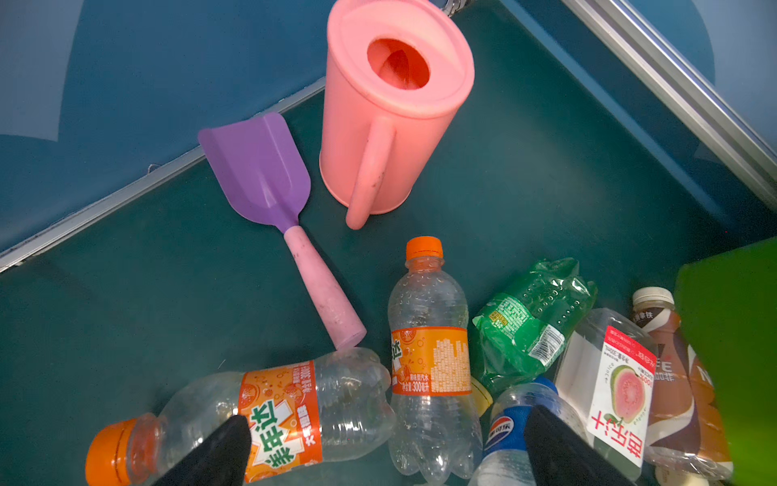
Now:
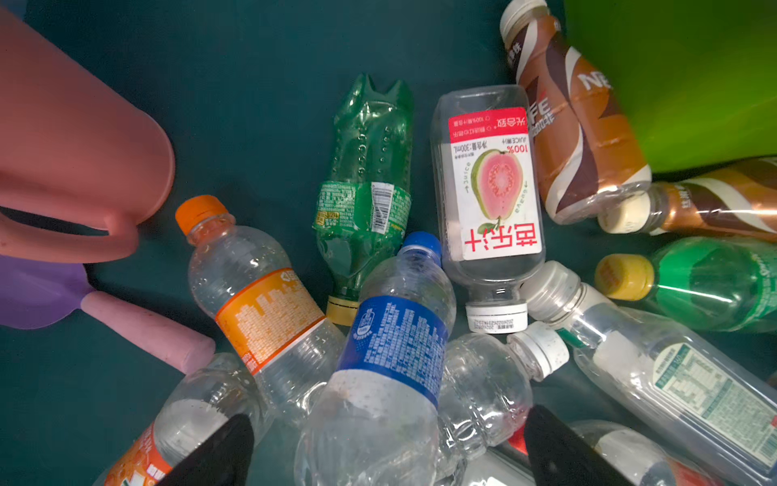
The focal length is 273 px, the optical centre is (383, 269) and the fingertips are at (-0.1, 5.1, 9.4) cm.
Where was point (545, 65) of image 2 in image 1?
[672, 341]
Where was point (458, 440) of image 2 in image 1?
out of view
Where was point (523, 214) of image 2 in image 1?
[638, 429]
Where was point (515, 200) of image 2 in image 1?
[635, 414]
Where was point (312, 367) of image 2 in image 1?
[453, 426]
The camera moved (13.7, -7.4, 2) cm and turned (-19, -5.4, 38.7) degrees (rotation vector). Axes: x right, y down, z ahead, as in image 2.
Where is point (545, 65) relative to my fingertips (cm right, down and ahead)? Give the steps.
Match in image 1: (672, 341)
Lens distortion: small
With the camera's turn undone = (672, 341) rotated by (19, 5.4, -38.7) degrees = (709, 9)
Disparity in x = 709 - 545 = 164 px
Pixels from centre = 709 - 383 = 326 px
Depth = (focal length × move right - pixels from centre × move ahead) / disparity = (273 × 13.7 - 326 × 2) / 164 = (3740.1 - 652) / 164 = 3088.1 / 164 = 18.8 cm
Right of the camera ≈ 11.2 cm
Down from the camera ≈ -13.1 cm
Offset = (right, down, depth) - fingertips = (11.2, -13.1, 18.8) - (-0.1, 5.1, 9.4) = (11.3, -18.2, 9.4) cm
Between the fingers? no
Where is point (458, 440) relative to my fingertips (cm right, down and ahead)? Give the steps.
Match in image 1: out of view, so can't triangulate
Depth ≈ 16.2 cm
Right of the camera ≈ 4.4 cm
Down from the camera ≈ 9.4 cm
Offset = (right, down, depth) - fingertips = (4.4, 9.4, 16.2) - (-0.1, 5.1, 9.4) = (4.5, 4.3, 6.8) cm
Between the fingers? no
